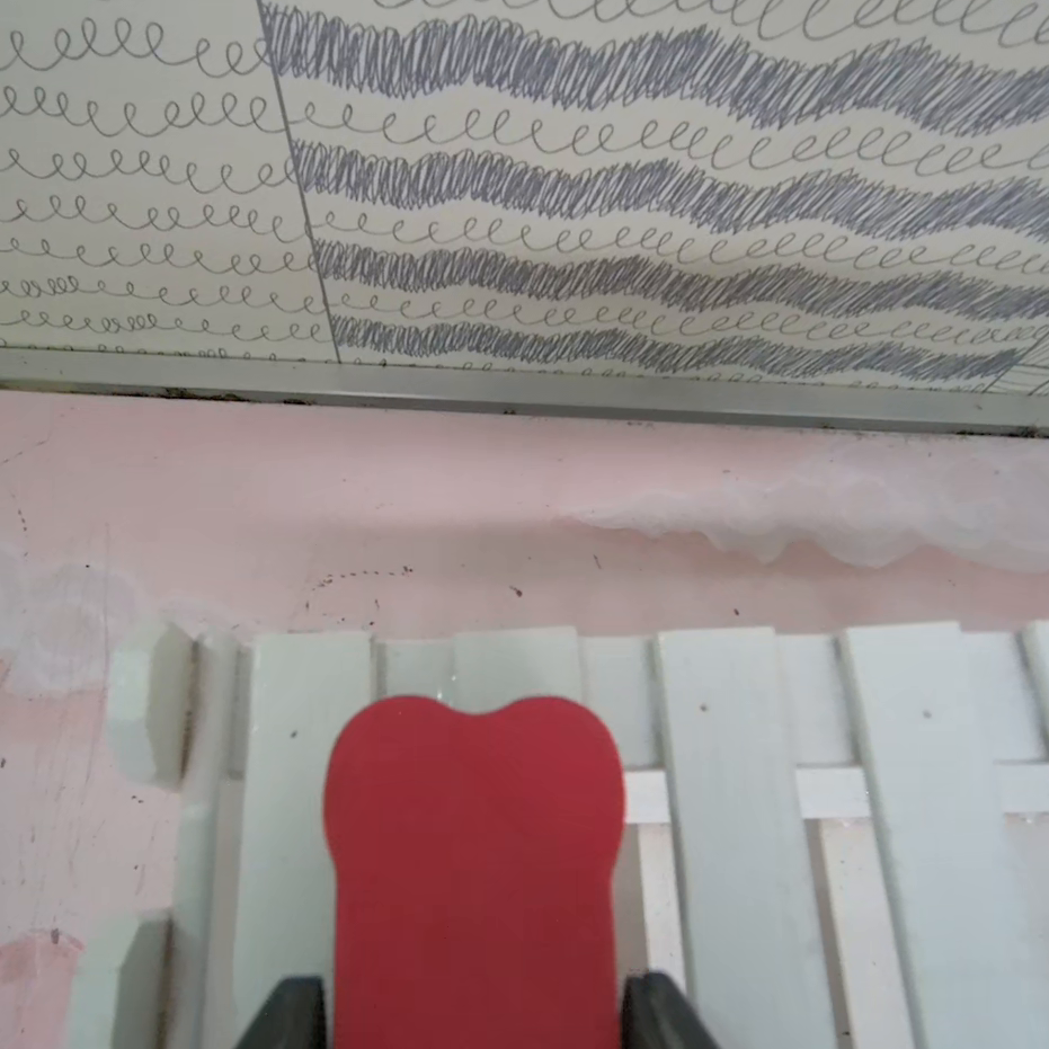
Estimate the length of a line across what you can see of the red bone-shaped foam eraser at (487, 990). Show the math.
Physical span ~ 3.1 cm
Opposite edges: (334, 990), (615, 990)
Apparent span = 615 - 334 = 281 px
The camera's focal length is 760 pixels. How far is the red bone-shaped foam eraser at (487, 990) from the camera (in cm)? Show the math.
Depth = focal length * physical span / apparent span = 760 * 3.1 / 281 = 8.4 cm
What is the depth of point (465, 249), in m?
0.393
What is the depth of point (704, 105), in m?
0.315
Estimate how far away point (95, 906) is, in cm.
36.6
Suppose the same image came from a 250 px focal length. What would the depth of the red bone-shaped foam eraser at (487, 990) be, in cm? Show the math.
Depth = focal length * physical span / apparent span = 250 * 3.1 / 281 = 2.8 cm
